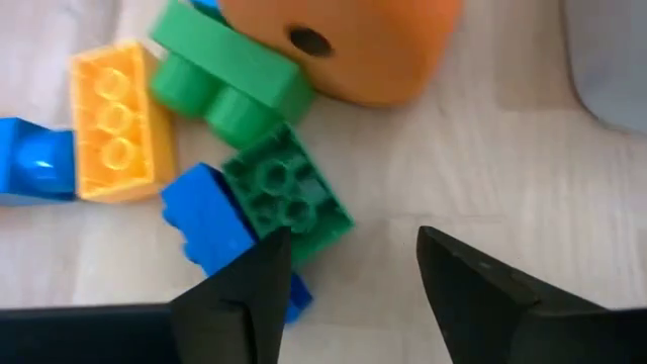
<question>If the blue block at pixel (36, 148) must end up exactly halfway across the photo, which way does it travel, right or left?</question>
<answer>right</answer>
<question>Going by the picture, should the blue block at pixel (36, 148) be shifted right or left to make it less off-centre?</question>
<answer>right</answer>
